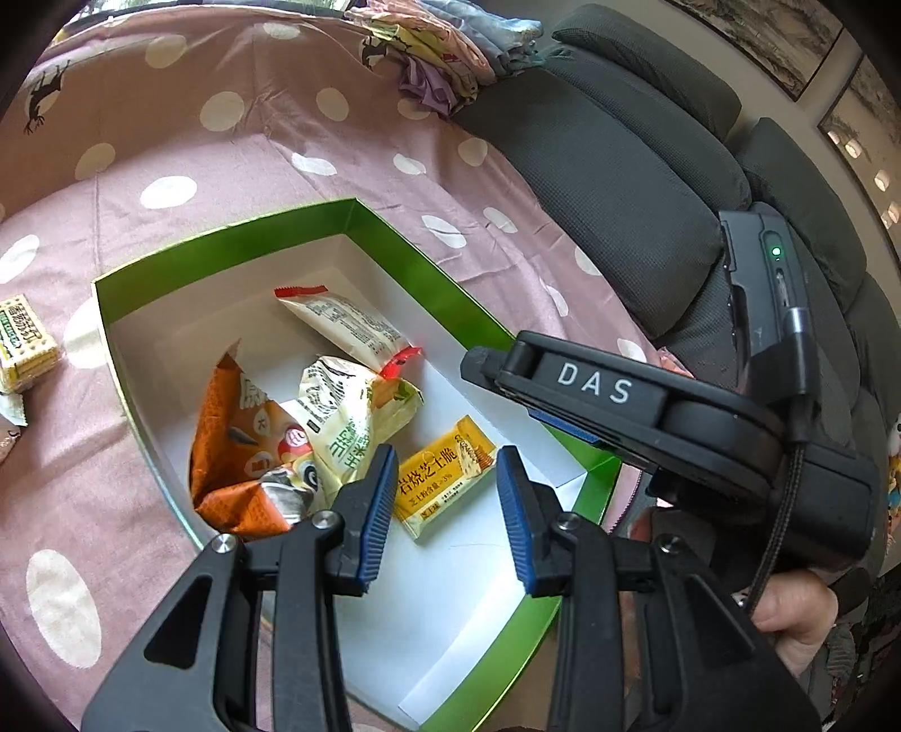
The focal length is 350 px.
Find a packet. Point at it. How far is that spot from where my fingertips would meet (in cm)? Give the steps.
Where the fingertips would meet: pixel (451, 458), depth ≈ 13.1 cm
Packet: pixel (442, 471), depth ≈ 20.5 cm
Ahead = object depth - fingertip depth = 20.5 - 13.1 = 7.4 cm
Right of the fingertips ≈ -0.5 cm
Down from the fingertips ≈ 2.8 cm
Straight-line distance = √(ahead² + right² + down²) = √(7.4² + (-0.5)² + 2.8²) = 7.9 cm
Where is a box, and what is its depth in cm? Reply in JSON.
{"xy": [445, 629], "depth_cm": 15.8}
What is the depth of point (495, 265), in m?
0.431
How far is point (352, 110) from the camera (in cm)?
44.9
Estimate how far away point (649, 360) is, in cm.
53.5
